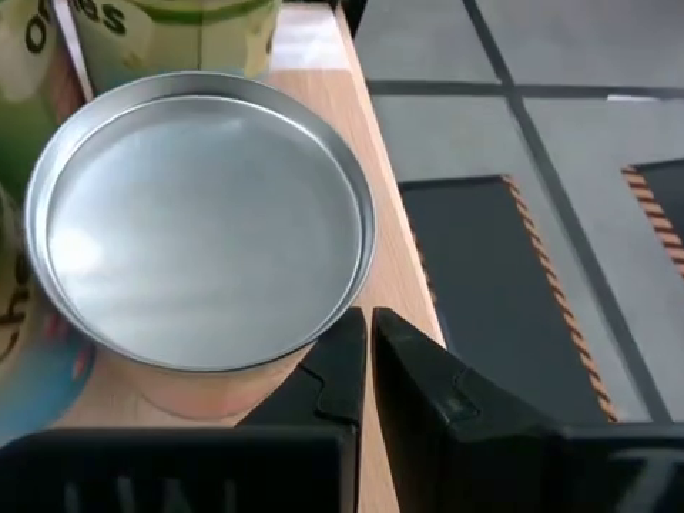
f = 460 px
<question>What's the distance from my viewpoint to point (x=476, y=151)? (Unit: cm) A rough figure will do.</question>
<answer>161 cm</answer>
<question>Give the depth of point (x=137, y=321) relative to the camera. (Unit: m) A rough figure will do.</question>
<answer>0.09 m</answer>
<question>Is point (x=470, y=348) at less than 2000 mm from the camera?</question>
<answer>yep</answer>
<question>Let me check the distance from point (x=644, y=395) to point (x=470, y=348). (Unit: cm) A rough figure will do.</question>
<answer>58 cm</answer>
